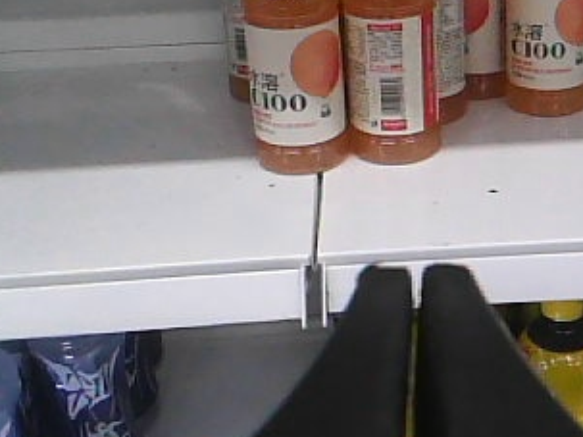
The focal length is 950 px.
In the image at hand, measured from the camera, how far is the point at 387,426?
0.083 meters

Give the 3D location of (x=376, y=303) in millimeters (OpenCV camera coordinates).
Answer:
(9, 9, 106)

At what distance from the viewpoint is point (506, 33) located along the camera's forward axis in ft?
2.285

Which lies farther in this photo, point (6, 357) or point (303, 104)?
point (6, 357)

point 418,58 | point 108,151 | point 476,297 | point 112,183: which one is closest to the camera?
point 476,297

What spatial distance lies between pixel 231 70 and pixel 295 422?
69.6 centimetres

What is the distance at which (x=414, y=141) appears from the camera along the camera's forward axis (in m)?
0.639

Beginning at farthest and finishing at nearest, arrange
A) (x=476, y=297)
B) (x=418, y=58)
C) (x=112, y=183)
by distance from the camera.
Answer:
(x=112, y=183)
(x=418, y=58)
(x=476, y=297)

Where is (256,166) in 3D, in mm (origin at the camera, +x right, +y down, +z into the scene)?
(-24, -36, 664)

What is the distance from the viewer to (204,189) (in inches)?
25.34

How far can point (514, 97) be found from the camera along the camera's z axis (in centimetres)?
70.6

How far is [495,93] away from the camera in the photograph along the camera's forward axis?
2.390 feet

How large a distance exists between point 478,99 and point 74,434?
408 millimetres

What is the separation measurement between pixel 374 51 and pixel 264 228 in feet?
0.437

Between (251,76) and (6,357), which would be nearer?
(251,76)

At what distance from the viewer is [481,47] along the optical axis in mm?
711

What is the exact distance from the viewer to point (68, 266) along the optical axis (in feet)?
1.892

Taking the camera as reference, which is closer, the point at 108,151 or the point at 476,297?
the point at 476,297

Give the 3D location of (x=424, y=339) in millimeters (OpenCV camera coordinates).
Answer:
(14, 12, 99)

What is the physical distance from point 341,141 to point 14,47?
36.2 centimetres

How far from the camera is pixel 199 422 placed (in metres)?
0.901

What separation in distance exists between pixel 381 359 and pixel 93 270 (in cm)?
49.2

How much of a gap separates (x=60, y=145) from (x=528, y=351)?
1.209ft
